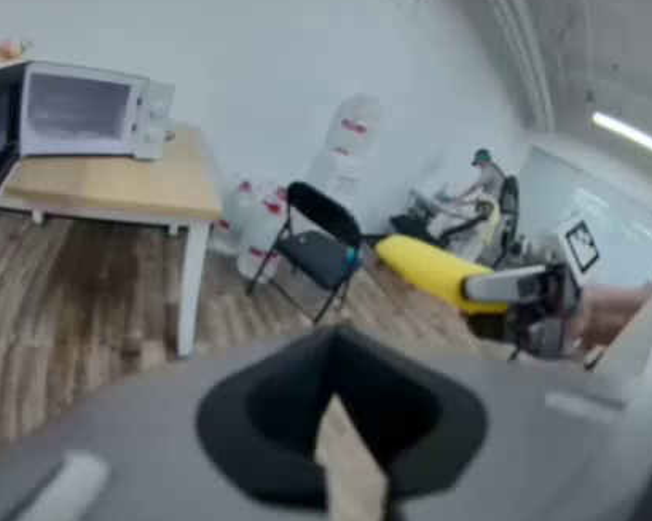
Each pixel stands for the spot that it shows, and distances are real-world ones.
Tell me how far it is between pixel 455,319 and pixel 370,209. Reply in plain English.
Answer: The real-world distance between pixel 455,319 and pixel 370,209 is approximately 4.5 feet.
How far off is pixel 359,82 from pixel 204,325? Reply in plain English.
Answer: The distance of pixel 204,325 from pixel 359,82 is about 6.3 feet.
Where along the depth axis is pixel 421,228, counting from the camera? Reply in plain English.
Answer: The distance from the camera to pixel 421,228 comes out to 8.2 feet.
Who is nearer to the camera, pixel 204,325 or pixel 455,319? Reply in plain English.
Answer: Of pixel 204,325 and pixel 455,319, the lower depth value goes to pixel 204,325.
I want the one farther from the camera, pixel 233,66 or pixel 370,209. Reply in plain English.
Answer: Measured from the camera, the farther of pixel 233,66 and pixel 370,209 is pixel 370,209.
